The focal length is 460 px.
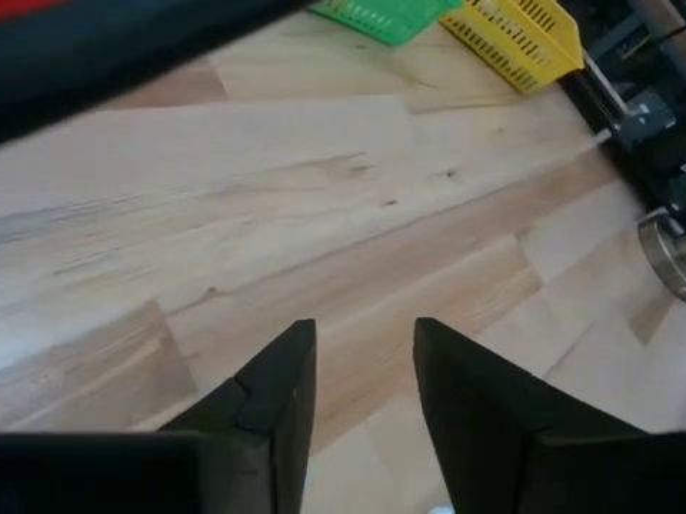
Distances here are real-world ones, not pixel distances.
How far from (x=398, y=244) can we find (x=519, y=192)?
0.167 meters

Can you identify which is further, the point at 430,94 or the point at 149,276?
the point at 430,94

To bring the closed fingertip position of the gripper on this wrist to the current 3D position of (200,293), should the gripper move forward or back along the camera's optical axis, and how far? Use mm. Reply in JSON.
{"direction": "forward", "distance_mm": 78}

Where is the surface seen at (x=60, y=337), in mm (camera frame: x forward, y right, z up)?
(152, -96, -27)

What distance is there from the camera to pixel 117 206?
0.185 meters

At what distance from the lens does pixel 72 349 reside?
0.501 ft

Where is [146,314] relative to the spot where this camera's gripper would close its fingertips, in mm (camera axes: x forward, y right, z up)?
(62, -81, -2)

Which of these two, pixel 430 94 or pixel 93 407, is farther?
pixel 430 94

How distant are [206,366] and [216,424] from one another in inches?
4.87

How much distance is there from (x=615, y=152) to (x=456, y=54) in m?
0.248

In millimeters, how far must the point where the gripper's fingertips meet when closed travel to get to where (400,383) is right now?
125

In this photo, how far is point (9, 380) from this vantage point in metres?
0.139

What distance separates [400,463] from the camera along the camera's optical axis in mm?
204

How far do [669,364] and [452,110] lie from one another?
279 millimetres

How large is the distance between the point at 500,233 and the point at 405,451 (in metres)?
0.187

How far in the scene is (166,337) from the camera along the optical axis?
17.2 centimetres

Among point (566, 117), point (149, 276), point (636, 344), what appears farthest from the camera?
point (566, 117)

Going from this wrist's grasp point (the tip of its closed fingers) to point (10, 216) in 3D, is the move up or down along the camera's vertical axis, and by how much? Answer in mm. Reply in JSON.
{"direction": "up", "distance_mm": 35}

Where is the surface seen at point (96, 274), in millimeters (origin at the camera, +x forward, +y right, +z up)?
(168, -92, -7)

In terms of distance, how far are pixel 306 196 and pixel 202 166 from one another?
5.7 centimetres

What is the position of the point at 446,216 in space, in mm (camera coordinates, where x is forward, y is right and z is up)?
(311, 69, 27)

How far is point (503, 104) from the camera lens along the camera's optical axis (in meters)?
0.447

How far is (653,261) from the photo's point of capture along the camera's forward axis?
1.524 ft

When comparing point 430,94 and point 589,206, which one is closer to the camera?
point 430,94

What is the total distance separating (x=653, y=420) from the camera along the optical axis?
1.109 ft

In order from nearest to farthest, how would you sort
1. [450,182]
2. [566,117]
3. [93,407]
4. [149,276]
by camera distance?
[93,407] < [149,276] < [450,182] < [566,117]

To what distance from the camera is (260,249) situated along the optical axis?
21.5cm
